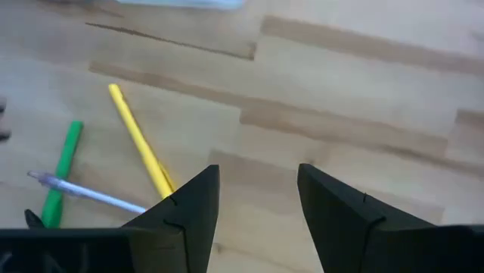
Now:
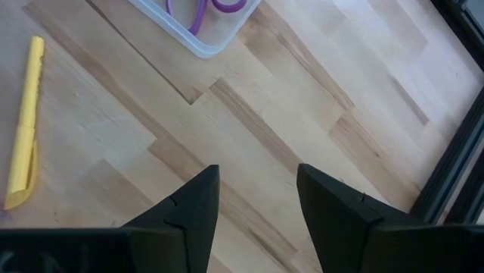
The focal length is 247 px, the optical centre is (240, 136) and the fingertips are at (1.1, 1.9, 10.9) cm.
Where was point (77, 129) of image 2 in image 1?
[179, 137]
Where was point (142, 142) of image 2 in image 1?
[232, 119]
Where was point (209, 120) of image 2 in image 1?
[278, 63]
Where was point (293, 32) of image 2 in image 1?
out of view
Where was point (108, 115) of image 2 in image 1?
[193, 112]
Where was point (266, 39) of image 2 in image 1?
out of view
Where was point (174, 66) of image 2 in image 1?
[217, 34]
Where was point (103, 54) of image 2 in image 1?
[159, 65]
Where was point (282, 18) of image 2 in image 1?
out of view
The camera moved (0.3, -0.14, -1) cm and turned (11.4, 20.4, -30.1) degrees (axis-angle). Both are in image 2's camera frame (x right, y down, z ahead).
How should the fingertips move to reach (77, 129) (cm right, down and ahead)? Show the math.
Match in image 1: (179, 137)
Lens distortion: small
Without the rotation = (179, 137) rotated by (-11.4, -20.4, 30.1) degrees = (71, 127)
Disparity in x = 71 − 77 = -6 px, too small to triangulate
Depth ≈ 21.1 cm
Right of the camera ≈ -14.1 cm
Down from the camera ≈ -0.6 cm
Offset = (right, down, depth) − fingertips = (-14.1, -0.6, 21.1) − (1.1, 1.9, 10.9) = (-15.2, -2.5, 10.2) cm
Between the fingers? no
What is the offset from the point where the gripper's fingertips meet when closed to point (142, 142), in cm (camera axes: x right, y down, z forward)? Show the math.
Match in image 1: (232, 119)
Lens distortion: small
Without the rotation = (232, 119) rotated by (-11.4, -20.4, 30.1) degrees = (140, 141)
Disparity in x = 140 − 142 = -2 px, too small to triangulate
Depth ≈ 22.6 cm
Right of the camera = (x − centre x) × depth ÷ focal length = (142 − 240) × 22.6 ÷ 247 = -9.0 cm
Down from the camera = (y − centre y) × depth ÷ focal length = (142 − 136) × 22.6 ÷ 247 = 0.5 cm
Offset = (right, down, depth) − fingertips = (-9.0, 0.5, 22.6) − (1.1, 1.9, 10.9) = (-10.1, -1.4, 11.7) cm
Between the fingers? no
